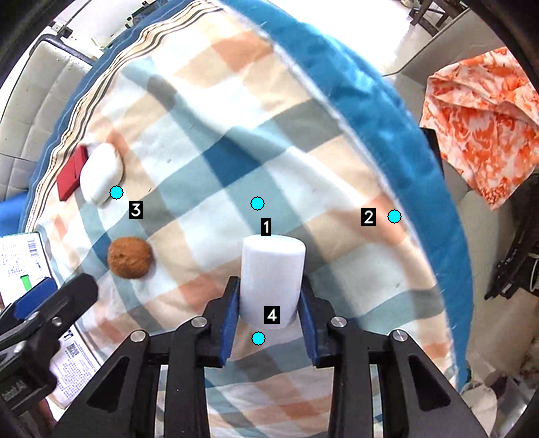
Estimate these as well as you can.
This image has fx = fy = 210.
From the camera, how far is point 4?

Approximately 137 mm

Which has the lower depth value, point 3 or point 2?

Point 2

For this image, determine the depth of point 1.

Approximately 126 mm

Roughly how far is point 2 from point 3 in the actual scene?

Approximately 214 mm

